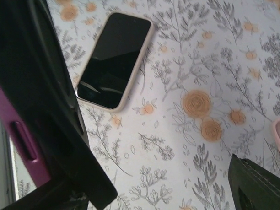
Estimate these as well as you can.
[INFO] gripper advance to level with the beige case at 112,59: 21cm
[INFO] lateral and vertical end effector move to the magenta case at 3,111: 5cm left; 4cm up
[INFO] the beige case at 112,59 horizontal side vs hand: left
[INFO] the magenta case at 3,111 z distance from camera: 6cm
